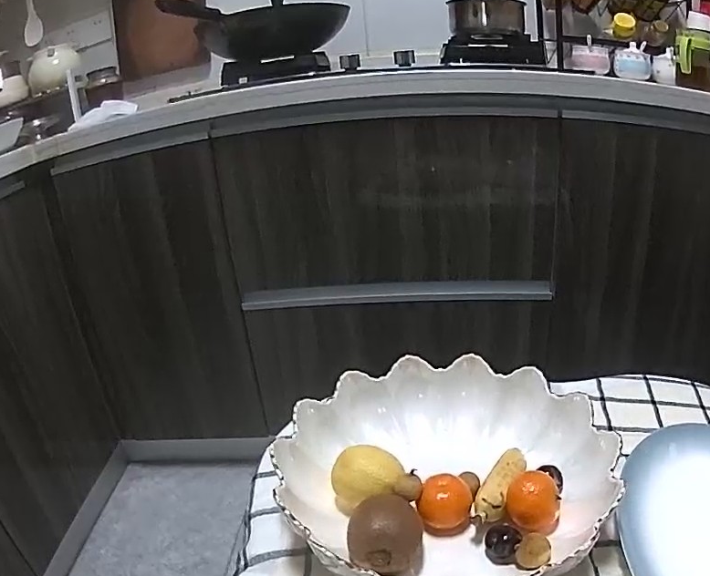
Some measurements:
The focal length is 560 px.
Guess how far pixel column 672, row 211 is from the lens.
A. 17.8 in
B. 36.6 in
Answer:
B.
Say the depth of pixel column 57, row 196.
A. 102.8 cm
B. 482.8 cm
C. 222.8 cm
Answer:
A.
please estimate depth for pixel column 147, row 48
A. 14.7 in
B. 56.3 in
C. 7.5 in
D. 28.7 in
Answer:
B.
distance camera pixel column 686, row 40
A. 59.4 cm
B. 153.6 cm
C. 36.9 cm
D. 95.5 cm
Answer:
D.
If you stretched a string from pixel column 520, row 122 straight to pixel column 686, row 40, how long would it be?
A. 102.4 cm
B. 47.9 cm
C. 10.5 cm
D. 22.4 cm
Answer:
B.
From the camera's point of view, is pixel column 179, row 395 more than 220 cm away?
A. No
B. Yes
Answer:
A.
